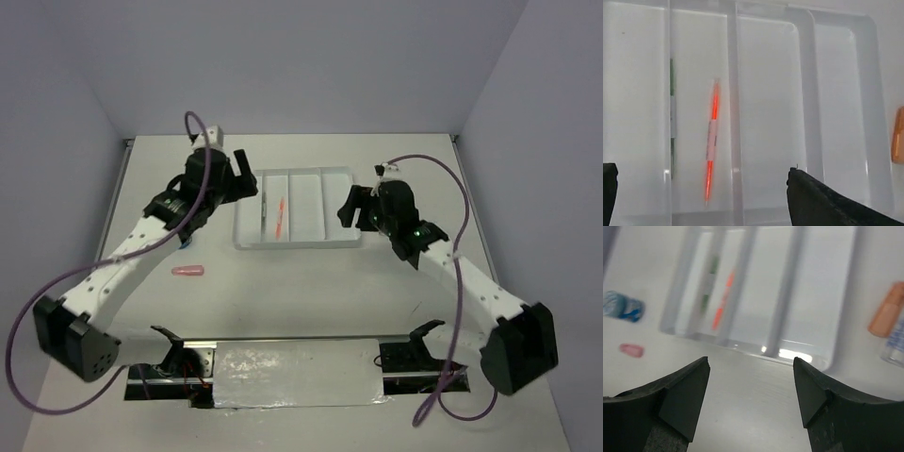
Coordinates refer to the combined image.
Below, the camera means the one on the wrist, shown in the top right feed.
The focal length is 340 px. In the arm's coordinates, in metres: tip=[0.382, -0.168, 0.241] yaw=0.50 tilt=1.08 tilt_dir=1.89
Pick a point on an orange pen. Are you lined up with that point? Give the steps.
Orange pen: at (712, 133)
Going straight down, the gripper lands at: (642, 183)
Gap right in the image ≈ 0.078 m
Gap up in the image ≈ 0.060 m
Image right, in the arm's axes = (cos(yaw), sin(yaw)) = (cos(0.50), sin(0.50)) = (0.878, 0.479)
Image up, in the arm's axes = (-sin(yaw), cos(yaw)) = (-0.479, 0.878)
Move = gap right × image right + gap up × image up = 0.078 × (0.878, 0.479) + 0.060 × (-0.479, 0.878) = (0.040, 0.090) m
Goal = tip + move = (0.382, -0.168) + (0.040, 0.090) = (0.422, -0.078) m
Length of the move = √(0.040² + 0.090²) = 0.098 m
Lined up (within 0.02 m)? 0.098 ≥ 0.02, so no
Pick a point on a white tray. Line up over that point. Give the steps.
White tray: at (633, 99)
Going straight down, the gripper lands at: (642, 183)
Gap right in the image ≈ -0.014 m
Gap up in the image ≈ 0.093 m
Image right, in the arm's axes = (cos(yaw), sin(yaw)) = (cos(0.50), sin(0.50)) = (0.878, 0.479)
Image up, in the arm's axes = (-sin(yaw), cos(yaw)) = (-0.479, 0.878)
Move = gap right × image right + gap up × image up = -0.014 × (0.878, 0.479) + 0.093 × (-0.479, 0.878) = (-0.057, 0.075) m
Goal = tip + move = (0.382, -0.168) + (-0.057, 0.075) = (0.325, -0.093) m
Length of the move = √((-0.057)² + 0.075²) = 0.094 m
Lined up to begin with (within 0.02 m)? 0.094 ≥ 0.02, so no
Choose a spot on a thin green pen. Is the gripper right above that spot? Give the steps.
Thin green pen: at (672, 90)
Going straight down, the gripper lands at: (642, 183)
Gap right in the image ≈ 0.029 m
Gap up in the image ≈ 0.106 m
Image right, in the arm's axes = (cos(yaw), sin(yaw)) = (cos(0.50), sin(0.50)) = (0.878, 0.479)
Image up, in the arm's axes = (-sin(yaw), cos(yaw)) = (-0.479, 0.878)
Move = gap right × image right + gap up × image up = 0.029 × (0.878, 0.479) + 0.106 × (-0.479, 0.878) = (-0.025, 0.107) m
Goal = tip + move = (0.382, -0.168) + (-0.025, 0.107) = (0.357, -0.061) m
Length of the move = √((-0.025)² + 0.107²) = 0.110 m
Lined up (within 0.02 m)? 0.110 ≥ 0.02, so no
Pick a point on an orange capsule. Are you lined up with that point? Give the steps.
Orange capsule: at (902, 135)
Going straight down, the gripper lands at: (642, 183)
Gap right in the image ≈ 0.357 m
Gap up in the image ≈ 0.072 m
Image right, in the arm's axes = (cos(yaw), sin(yaw)) = (cos(0.50), sin(0.50)) = (0.878, 0.479)
Image up, in the arm's axes = (-sin(yaw), cos(yaw)) = (-0.479, 0.878)
Move = gap right × image right + gap up × image up = 0.357 × (0.878, 0.479) + 0.072 × (-0.479, 0.878) = (0.279, 0.234) m
Goal = tip + move = (0.382, -0.168) + (0.279, 0.234) = (0.661, 0.066) m
Length of the move = √(0.279² + 0.234²) = 0.364 m
Lined up (within 0.02 m)? 0.364 ≥ 0.02, so no
